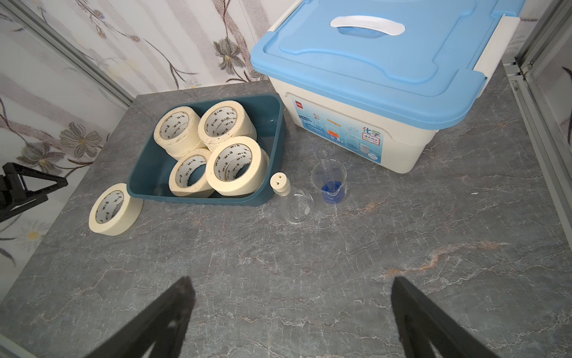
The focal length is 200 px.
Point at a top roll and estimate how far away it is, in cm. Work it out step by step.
Position in the image: (225, 122)
Endpoints: (198, 131), (249, 118)
Span in pixels = sqrt((249 - 198)^2 + (131 - 118)^2) = 53 px
Physical span ≈ 12.3 cm
Depth = focal length * physical span / span in pixels = 200 * 12.3 / 53 = 46.4 cm
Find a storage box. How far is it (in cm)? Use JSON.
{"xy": [380, 71], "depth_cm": 25.6}
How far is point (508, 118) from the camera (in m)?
0.364
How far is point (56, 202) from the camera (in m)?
0.621
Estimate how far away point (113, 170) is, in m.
0.625
